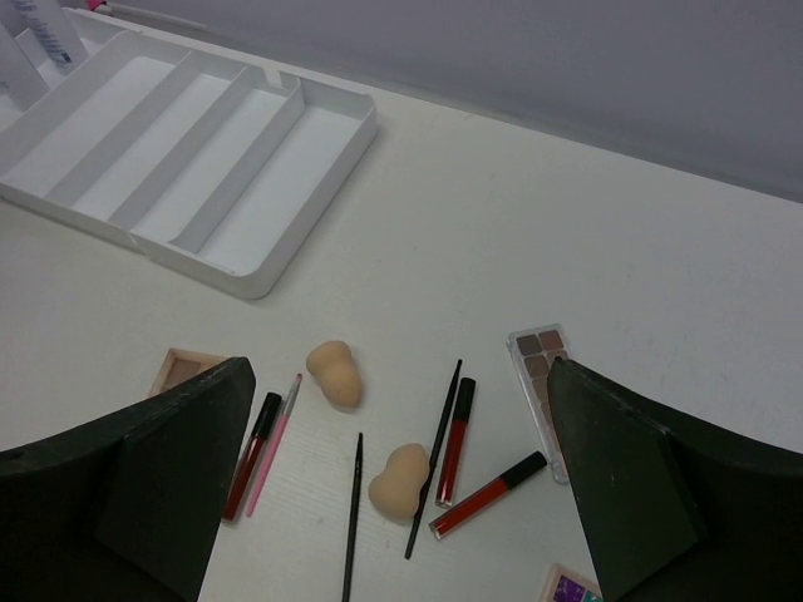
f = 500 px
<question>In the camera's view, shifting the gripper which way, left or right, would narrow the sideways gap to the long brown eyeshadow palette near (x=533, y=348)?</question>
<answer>right</answer>
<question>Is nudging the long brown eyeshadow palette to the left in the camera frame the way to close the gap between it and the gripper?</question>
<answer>yes</answer>
